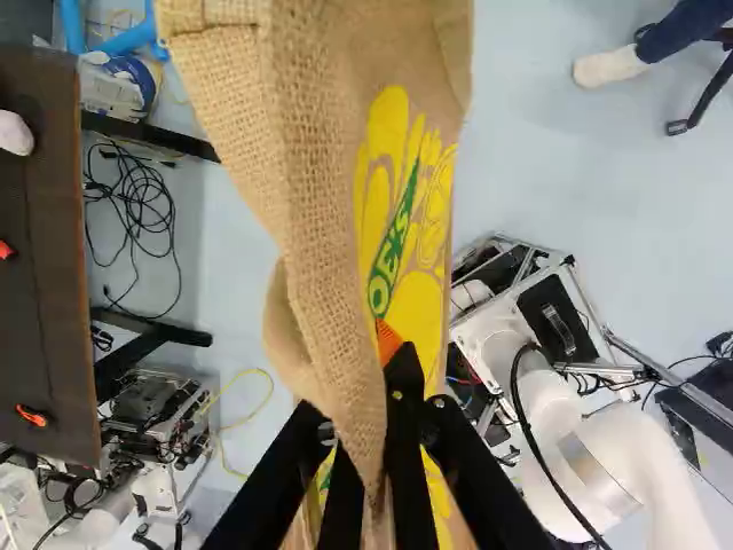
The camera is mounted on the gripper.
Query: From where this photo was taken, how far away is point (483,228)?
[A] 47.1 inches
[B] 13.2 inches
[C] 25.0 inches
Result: [A]
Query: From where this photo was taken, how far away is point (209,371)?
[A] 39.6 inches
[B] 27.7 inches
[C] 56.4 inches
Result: [C]
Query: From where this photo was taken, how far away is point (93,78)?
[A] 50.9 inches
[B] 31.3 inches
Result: [B]
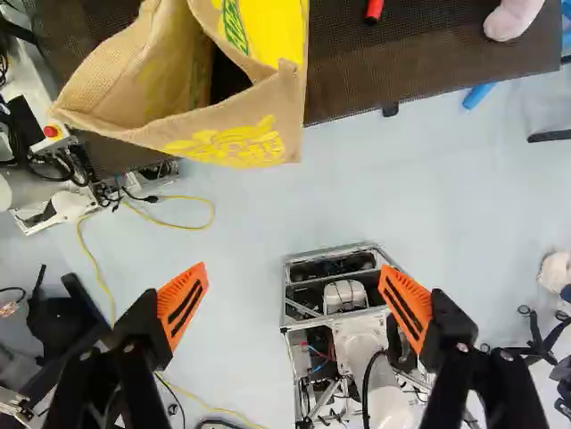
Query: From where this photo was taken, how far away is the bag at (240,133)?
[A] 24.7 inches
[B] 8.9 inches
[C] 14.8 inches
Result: [B]
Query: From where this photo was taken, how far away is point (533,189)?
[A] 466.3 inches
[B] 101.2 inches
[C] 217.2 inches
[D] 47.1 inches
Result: [D]
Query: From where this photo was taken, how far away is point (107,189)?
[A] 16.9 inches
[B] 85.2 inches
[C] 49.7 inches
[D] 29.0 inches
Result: [D]
